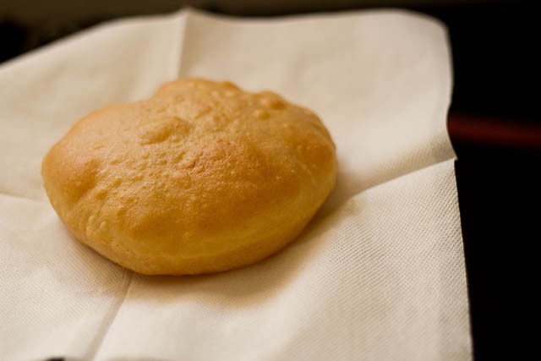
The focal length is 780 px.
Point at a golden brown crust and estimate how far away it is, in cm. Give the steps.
Pixel: (191, 177)
Endpoints: (46, 190), (336, 162)
Size in pixels = √((336 - 46)² + (190 - 162)²) = 291 px
Physical size ≈ 11.8 cm
Depth = focal length × physical size / size in pixels = 780 × 11.8 / 291 = 31.6 cm
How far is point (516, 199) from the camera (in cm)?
39.3
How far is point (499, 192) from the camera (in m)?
0.396
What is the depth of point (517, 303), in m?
0.340
